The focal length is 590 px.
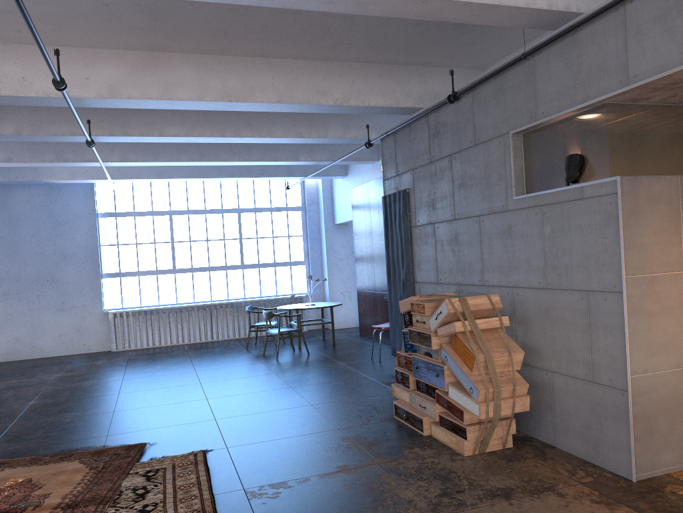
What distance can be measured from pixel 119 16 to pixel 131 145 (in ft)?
15.4

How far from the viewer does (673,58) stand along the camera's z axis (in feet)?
11.9

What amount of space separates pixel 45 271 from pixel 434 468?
10731 millimetres

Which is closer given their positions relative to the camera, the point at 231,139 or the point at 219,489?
the point at 219,489

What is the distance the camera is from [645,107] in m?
4.44

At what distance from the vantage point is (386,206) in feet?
26.5

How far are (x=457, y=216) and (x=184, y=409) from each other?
13.0ft

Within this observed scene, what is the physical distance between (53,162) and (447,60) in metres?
6.33

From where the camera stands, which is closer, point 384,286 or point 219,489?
point 219,489

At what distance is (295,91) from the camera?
21.9ft

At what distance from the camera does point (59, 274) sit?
41.0ft

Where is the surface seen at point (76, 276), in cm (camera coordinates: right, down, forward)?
(-619, 16, 1259)

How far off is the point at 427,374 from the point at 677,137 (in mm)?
2868

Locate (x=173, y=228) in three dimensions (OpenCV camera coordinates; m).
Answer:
(-4.37, -0.93, 13.37)

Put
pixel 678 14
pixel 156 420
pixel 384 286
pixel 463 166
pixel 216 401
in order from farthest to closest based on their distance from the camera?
pixel 384 286 > pixel 216 401 > pixel 156 420 > pixel 463 166 > pixel 678 14

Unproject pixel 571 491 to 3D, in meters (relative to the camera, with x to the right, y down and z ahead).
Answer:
(1.41, 1.52, 4.06)

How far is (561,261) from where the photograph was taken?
4.74 meters

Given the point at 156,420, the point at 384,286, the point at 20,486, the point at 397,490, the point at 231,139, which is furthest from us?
the point at 384,286

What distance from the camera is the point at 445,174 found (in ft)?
21.2

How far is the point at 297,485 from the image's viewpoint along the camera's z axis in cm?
448

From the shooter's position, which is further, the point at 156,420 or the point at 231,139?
the point at 231,139

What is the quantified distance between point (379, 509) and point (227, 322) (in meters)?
10.1

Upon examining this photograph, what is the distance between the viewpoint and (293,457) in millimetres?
5125
